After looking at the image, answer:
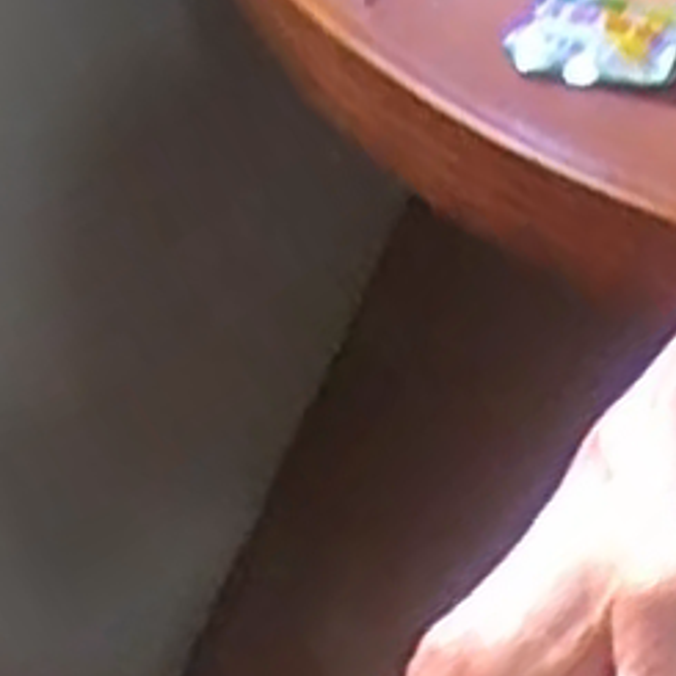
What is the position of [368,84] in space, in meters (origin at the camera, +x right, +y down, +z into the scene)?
(0.020, -0.163, 1.113)

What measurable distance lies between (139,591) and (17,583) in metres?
0.17

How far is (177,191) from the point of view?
5.177ft

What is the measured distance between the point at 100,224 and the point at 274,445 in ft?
1.18

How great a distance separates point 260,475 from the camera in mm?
1724

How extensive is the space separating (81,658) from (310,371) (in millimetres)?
405

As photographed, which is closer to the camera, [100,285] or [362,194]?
[100,285]

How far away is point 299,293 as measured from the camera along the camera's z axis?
1.76 m

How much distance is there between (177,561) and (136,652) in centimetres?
9.6

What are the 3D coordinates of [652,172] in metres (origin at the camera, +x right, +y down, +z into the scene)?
(0.142, -0.075, 0.772)

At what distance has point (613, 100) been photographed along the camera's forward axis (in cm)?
79.9

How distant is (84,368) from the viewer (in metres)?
1.51

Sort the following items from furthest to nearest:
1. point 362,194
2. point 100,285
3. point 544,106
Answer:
point 362,194, point 100,285, point 544,106

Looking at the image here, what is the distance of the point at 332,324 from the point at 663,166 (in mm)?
1051

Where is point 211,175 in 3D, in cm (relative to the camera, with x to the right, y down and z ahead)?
(-11.5, -14.9, 160.4)

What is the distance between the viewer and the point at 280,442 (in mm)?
1777

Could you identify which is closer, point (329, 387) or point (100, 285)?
point (100, 285)

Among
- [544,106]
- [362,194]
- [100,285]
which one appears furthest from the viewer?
[362,194]

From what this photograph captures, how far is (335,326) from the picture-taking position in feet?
5.95

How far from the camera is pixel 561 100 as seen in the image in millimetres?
800

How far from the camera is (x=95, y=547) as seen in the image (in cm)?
154.0

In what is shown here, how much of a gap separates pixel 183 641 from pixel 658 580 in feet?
4.70
